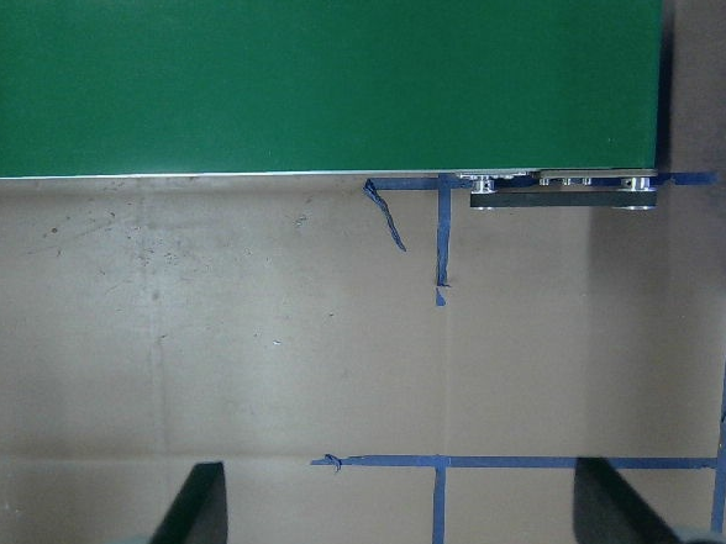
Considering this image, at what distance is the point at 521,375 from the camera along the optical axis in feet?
1.603

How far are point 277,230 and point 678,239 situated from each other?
327 mm

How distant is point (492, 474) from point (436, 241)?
0.210m

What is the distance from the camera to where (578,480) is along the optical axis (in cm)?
14.3

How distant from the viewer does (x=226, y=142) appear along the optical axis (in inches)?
15.67

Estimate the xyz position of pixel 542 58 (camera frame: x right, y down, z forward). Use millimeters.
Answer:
(120, -143, 383)

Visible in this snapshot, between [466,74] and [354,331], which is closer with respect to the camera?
[466,74]

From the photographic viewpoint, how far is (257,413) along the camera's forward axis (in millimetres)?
503

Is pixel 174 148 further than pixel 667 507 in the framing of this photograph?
No

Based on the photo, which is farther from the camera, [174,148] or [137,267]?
[137,267]

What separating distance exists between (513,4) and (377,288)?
9.21 inches

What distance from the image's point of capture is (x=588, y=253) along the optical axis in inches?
18.54

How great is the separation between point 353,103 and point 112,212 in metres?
0.233

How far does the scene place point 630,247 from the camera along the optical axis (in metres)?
0.469

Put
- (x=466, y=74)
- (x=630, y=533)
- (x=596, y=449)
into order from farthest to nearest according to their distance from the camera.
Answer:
(x=596, y=449), (x=466, y=74), (x=630, y=533)

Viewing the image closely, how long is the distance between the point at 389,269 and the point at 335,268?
0.045m

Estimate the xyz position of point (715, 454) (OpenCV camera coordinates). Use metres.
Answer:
(0.300, 0.155, 0.492)

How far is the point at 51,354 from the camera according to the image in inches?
19.77

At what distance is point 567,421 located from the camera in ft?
1.616

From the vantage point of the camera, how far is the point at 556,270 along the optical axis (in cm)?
47.4

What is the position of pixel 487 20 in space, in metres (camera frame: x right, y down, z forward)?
(0.082, -0.168, 0.382)

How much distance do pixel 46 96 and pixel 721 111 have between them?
50.5 centimetres

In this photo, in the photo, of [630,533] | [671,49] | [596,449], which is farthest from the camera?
[596,449]
